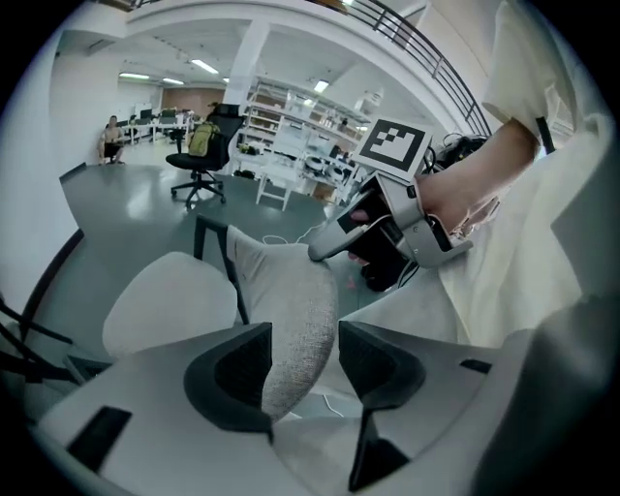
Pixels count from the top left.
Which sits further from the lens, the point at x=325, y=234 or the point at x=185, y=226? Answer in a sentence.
I'd go with the point at x=185, y=226.
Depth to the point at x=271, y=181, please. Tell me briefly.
2394 mm, roughly.
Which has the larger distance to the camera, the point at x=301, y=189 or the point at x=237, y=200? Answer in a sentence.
My answer is the point at x=301, y=189.
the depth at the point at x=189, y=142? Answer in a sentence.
The depth is 1097 mm.
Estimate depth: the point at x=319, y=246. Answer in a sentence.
I'd estimate 181 mm.
